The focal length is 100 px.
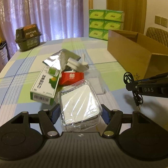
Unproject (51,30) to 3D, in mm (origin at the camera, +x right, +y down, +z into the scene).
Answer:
(-533, -882, 1339)

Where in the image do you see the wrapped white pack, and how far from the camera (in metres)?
[79,102], 0.144 metres

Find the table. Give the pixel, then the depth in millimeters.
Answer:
(18, 82), 318 millimeters

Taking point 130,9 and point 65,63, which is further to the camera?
point 130,9

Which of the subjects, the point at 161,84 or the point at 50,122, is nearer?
the point at 50,122

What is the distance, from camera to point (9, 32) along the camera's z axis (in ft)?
3.418

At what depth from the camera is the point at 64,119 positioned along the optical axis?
0.417ft

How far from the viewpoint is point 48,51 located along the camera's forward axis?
522 millimetres

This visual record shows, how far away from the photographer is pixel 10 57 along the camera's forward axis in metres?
1.315

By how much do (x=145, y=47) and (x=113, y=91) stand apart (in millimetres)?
403

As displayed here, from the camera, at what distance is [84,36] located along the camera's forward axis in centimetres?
144.7

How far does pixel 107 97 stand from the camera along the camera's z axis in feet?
0.886

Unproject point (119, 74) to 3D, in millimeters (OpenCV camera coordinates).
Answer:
(137, -36, 357)

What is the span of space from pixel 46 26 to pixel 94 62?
4.426ft

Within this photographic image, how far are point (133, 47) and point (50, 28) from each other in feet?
4.820

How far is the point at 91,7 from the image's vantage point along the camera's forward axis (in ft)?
2.810

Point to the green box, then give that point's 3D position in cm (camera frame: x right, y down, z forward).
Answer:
(45, 84), at (-8.9, 0.1, 21.0)

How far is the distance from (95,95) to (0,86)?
0.397 m

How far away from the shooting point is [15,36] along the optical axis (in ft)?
1.524

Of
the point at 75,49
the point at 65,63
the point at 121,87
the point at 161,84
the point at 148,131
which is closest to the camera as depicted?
the point at 148,131
